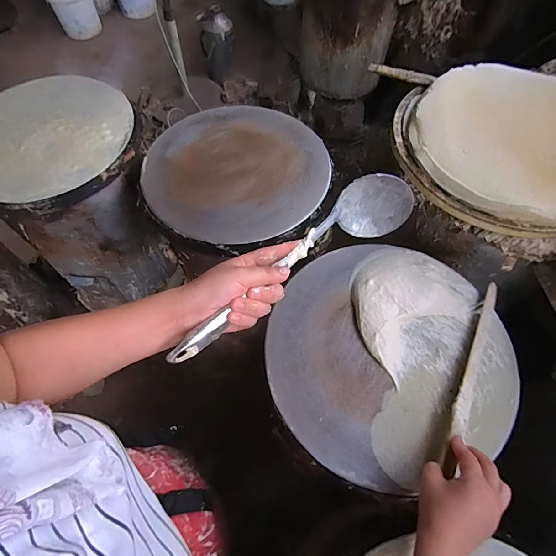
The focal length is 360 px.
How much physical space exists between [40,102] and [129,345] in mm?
744

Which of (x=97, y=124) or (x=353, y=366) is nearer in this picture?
(x=353, y=366)

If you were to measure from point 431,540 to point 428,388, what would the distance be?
0.636ft

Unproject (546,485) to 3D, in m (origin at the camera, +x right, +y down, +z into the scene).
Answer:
(0.442, 0.341, 0.597)

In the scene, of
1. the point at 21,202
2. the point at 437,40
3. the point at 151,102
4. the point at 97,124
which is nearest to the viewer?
the point at 21,202

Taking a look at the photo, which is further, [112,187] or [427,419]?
[112,187]

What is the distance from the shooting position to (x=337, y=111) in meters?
1.627

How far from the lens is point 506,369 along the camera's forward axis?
53.9 centimetres

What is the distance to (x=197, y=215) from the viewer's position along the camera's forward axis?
2.170ft

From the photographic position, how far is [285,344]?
545 mm

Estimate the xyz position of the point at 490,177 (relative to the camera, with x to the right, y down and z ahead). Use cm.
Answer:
(33.9, -15.9, 57.7)

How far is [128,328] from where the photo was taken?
35.5 cm

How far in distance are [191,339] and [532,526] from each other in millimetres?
658

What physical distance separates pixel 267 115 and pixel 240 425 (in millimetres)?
1080

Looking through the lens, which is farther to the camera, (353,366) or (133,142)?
(133,142)

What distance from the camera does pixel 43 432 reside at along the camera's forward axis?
0.775 ft

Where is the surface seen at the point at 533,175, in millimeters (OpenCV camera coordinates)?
(406, -164, 577)

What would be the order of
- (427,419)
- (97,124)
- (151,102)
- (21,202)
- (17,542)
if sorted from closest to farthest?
(17,542) → (427,419) → (21,202) → (97,124) → (151,102)

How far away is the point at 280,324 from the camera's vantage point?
56.1 centimetres

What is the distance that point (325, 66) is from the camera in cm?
145.0

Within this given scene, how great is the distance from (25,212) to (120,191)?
0.183 metres

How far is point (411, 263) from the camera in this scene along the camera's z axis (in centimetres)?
60.2

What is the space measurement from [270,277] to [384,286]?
0.862 feet
